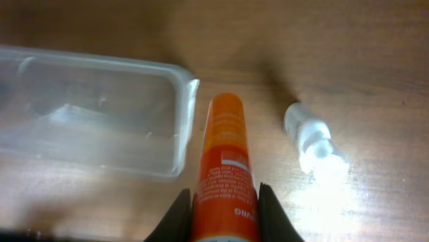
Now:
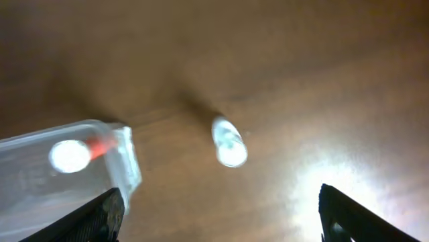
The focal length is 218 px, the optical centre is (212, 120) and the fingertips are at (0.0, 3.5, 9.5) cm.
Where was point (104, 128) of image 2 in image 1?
[184, 77]
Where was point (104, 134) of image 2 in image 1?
[182, 82]
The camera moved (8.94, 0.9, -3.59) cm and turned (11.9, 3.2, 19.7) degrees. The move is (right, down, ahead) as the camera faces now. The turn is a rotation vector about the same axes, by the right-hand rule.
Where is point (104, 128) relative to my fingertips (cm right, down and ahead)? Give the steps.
Match in image 1: (184, 77)
Lens distortion: small
Without the rotation = (184, 77) rotated by (-11.9, -3.2, -19.7) degrees = (167, 136)
Disparity in x = 167 - 104 = 63 px
Pixels from centre = 167 - 212 = -45 px
Depth = (focal length * move right - pixels from centre * move ahead) / disparity = (218 * 8.94 - (-45) * (-3.59)) / 63 = (1948.92 - 161.55) / 63 = 1787.37 / 63 = 28.4 cm
Right of the camera = (x - centre x) * depth / focal length = (104 - 212) * 28.4 / 218 = -14.1 cm
Down from the camera = (y - centre y) * depth / focal length = (128 - 120) * 28.4 / 218 = 1.0 cm
Offset = (right, down, depth) - fingertips = (-14.1, 1.0, 28.4) - (0.0, 3.5, 9.5) = (-14.1, -2.5, 18.9) cm
If I closed now, would that point be between the fingertips? no
